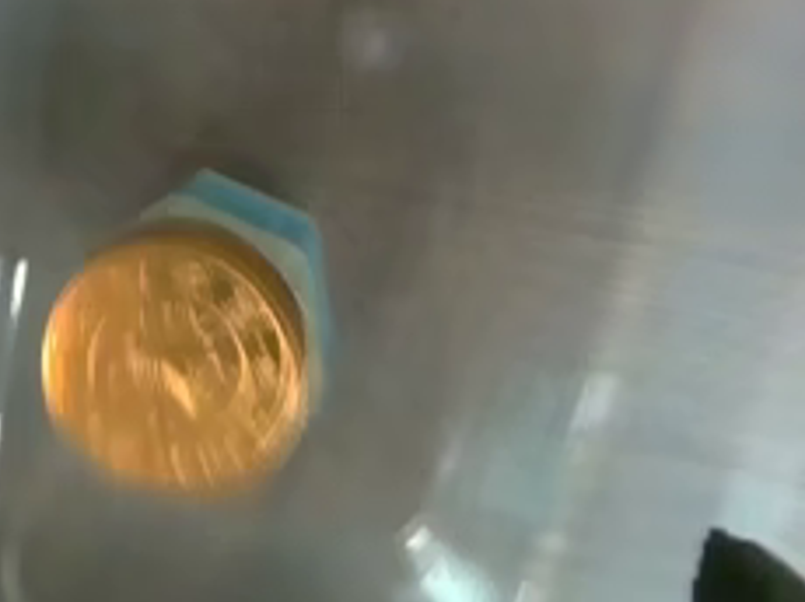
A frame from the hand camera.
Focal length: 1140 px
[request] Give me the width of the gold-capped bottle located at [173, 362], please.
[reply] 4.0cm.
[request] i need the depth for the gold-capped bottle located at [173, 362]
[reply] 16.6cm.
